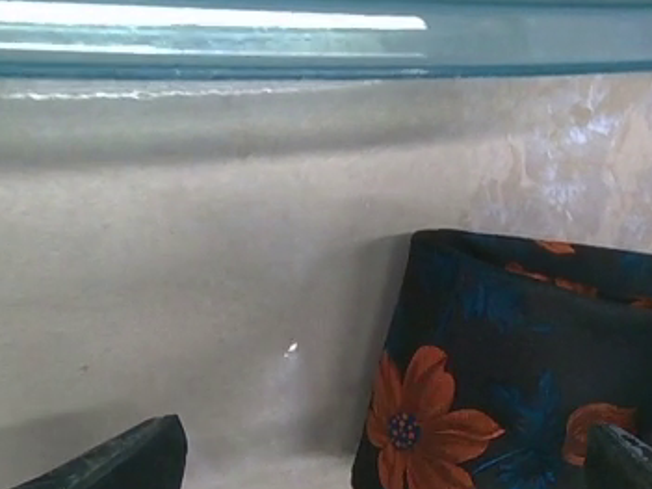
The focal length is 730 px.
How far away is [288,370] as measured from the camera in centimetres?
19.7

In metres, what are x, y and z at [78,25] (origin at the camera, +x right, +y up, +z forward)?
(-0.031, 0.027, 0.098)

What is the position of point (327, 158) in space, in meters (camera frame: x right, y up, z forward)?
(0.001, 0.022, 0.197)

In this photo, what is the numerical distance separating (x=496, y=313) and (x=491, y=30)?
0.066m

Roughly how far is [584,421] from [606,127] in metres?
0.115

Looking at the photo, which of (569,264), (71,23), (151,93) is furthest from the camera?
(569,264)

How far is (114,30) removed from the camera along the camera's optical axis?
100 mm

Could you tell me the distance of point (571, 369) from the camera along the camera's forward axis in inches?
6.34

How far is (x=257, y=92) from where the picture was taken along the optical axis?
0.618 ft

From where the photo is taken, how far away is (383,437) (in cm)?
17.8

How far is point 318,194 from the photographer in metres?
0.197

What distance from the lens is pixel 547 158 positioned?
8.94 inches

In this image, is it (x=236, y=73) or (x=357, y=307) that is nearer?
(x=236, y=73)

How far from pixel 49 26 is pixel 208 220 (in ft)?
0.301

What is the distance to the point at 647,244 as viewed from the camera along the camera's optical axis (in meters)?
0.249

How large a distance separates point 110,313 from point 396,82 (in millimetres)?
96

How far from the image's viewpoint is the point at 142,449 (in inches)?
4.99

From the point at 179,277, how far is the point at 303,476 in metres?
0.066

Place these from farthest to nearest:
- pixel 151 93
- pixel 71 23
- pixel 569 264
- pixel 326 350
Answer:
pixel 569 264 → pixel 326 350 → pixel 151 93 → pixel 71 23

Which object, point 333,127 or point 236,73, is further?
point 333,127

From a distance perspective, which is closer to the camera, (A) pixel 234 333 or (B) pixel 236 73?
(B) pixel 236 73

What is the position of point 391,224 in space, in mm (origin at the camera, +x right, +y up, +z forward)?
(19, 6, 206)

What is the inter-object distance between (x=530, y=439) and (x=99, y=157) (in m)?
0.119
